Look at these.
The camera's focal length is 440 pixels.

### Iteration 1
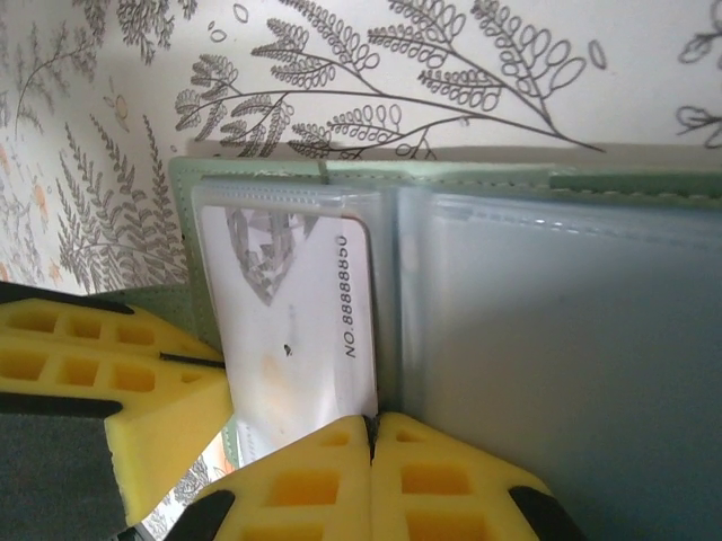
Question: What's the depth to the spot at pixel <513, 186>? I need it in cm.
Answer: 6.8 cm or so.


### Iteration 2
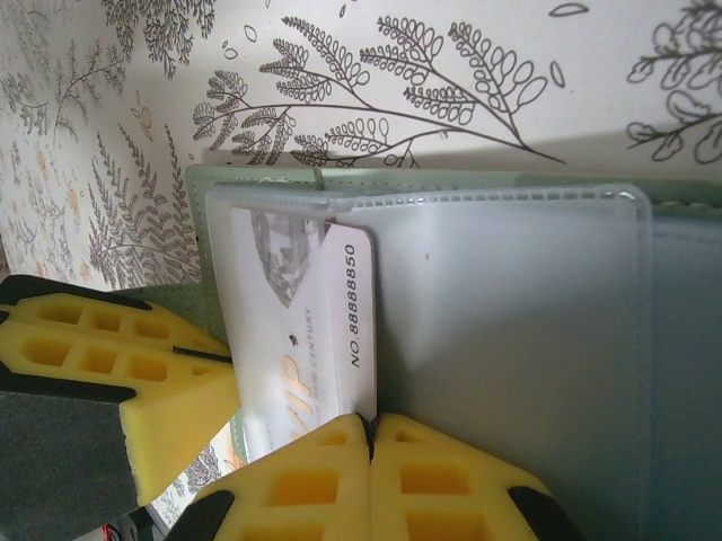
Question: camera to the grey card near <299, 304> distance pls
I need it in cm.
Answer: 10.1 cm, roughly.

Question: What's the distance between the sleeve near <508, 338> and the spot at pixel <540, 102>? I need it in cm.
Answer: Roughly 3.6 cm in a straight line.

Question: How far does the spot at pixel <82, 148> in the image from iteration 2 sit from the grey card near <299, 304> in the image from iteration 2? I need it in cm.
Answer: About 18.2 cm apart.

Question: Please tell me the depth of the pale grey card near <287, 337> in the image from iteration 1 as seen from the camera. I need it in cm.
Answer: The depth is 10.0 cm.


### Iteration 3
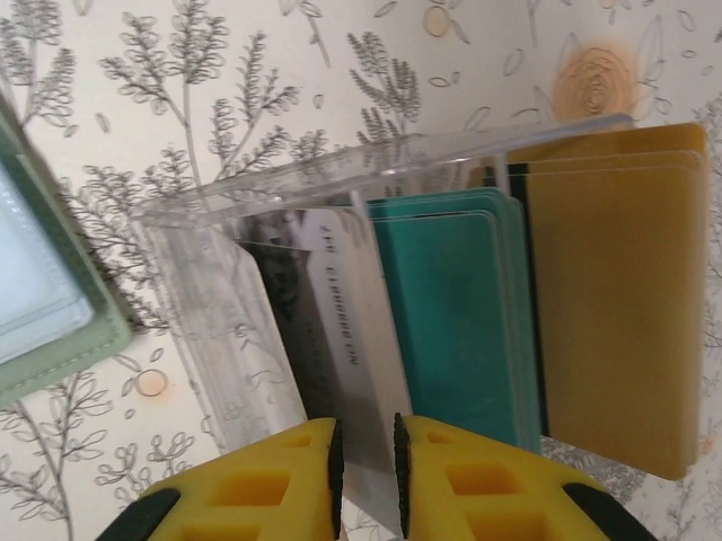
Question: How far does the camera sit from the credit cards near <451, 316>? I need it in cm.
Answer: 10.7 cm from the camera.

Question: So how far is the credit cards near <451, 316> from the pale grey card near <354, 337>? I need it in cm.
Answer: Roughly 2.5 cm in a straight line.

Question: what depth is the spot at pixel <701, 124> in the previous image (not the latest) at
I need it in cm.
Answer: I'd say 5.2 cm.

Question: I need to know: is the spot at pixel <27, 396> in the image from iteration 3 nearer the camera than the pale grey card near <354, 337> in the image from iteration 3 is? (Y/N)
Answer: N


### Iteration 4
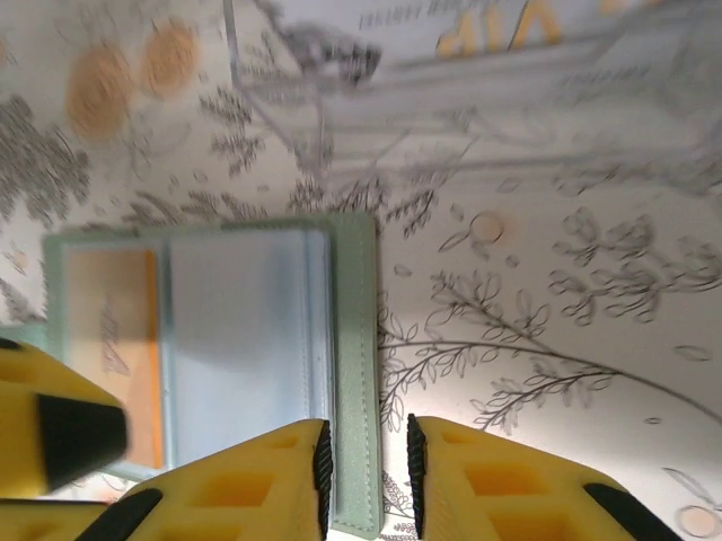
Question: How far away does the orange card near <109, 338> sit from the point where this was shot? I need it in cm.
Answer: Its depth is about 18.6 cm.

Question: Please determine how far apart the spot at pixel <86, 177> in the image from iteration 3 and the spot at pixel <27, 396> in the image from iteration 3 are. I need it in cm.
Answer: Estimated: 6.5 cm.


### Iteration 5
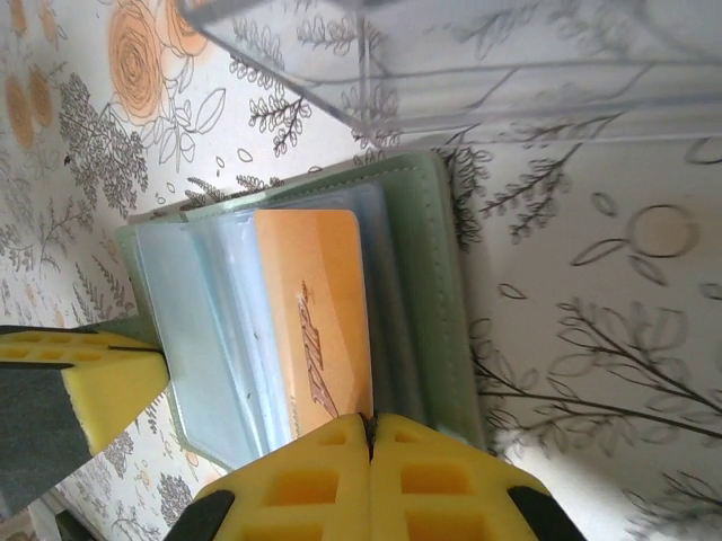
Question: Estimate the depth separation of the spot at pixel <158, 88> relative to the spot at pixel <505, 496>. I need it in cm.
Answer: Looks like 9.2 cm.

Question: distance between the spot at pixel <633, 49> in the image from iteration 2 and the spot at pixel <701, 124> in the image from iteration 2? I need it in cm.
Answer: I'd say 1.3 cm.


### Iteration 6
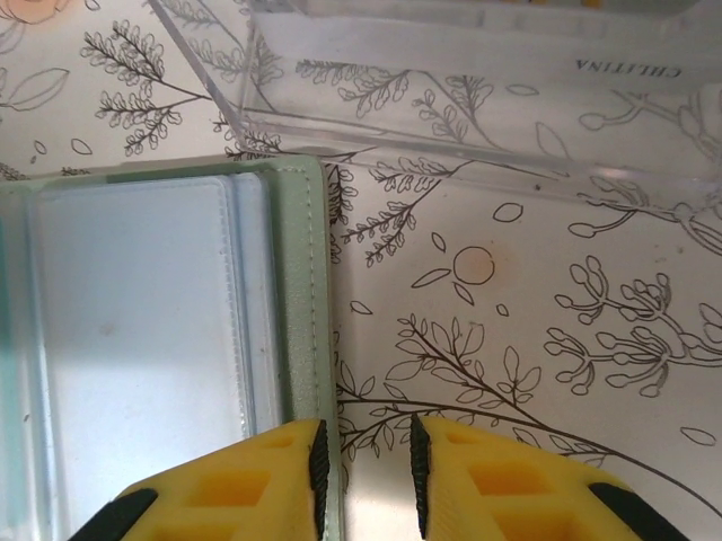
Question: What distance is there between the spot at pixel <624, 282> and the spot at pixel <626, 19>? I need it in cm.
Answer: Somewhere around 5.4 cm.

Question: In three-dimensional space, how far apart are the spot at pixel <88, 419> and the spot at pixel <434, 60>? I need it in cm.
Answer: roughly 12.5 cm

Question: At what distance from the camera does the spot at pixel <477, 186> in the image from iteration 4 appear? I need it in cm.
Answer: The spot at pixel <477, 186> in the image from iteration 4 sits about 12.5 cm away.

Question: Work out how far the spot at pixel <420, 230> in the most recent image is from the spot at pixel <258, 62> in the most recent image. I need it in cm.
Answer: Looks like 5.6 cm.

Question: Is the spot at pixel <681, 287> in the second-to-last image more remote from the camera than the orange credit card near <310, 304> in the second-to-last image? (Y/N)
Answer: N

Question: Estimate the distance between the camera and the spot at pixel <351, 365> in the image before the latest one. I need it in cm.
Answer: Its depth is about 9.3 cm.

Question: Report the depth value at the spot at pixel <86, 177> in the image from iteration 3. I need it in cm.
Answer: Estimated at 11.8 cm.

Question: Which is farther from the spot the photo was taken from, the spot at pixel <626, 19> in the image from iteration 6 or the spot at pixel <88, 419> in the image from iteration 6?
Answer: I think the spot at pixel <88, 419> in the image from iteration 6.

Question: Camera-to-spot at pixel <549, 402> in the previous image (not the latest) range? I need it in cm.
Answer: 8.9 cm.

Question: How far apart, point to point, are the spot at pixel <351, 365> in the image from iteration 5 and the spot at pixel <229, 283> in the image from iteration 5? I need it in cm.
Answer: 6.6 cm

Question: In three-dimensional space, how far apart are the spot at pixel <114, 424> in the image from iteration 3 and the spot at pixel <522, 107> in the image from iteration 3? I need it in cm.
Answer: They're about 17.7 cm apart.

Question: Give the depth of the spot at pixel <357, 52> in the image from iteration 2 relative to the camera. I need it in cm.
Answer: Close to 8.5 cm.

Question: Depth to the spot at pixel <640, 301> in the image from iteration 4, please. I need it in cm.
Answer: That's 11.0 cm.

